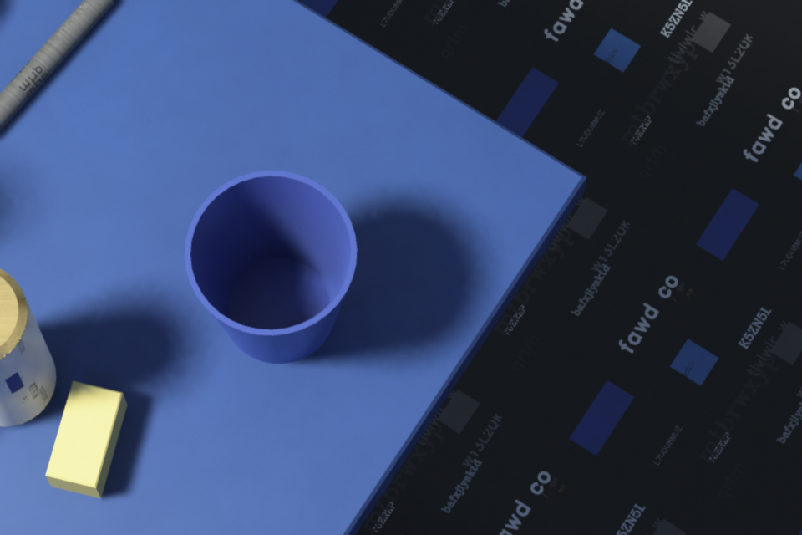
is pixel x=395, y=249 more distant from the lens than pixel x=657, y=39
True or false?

False

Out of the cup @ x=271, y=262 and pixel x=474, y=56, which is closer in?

The cup @ x=271, y=262

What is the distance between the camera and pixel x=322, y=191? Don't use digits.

One hundred fifty-three centimetres

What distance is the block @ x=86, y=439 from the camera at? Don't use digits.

One hundred fifty-seven centimetres

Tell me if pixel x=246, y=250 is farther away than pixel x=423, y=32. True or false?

False

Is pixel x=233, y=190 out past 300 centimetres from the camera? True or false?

False

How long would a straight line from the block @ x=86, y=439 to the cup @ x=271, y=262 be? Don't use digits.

Fourteen centimetres

